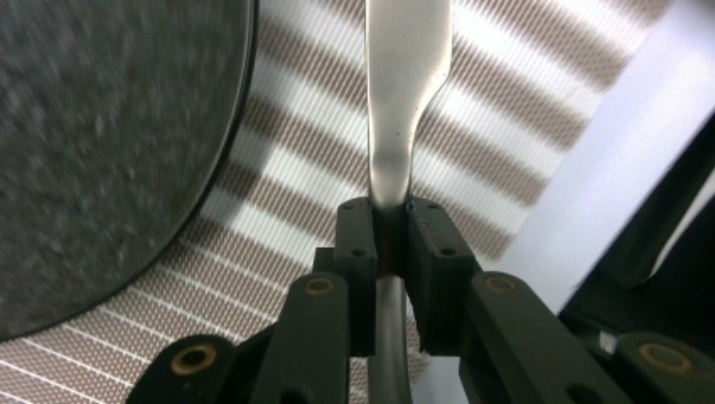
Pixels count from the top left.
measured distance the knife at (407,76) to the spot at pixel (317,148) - 4.4 cm
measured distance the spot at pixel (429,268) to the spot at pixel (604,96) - 9.9 cm
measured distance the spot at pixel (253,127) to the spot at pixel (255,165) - 1.3 cm
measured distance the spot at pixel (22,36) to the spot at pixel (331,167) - 10.3 cm
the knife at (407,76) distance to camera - 9.7 cm
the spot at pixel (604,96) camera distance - 12.5 cm
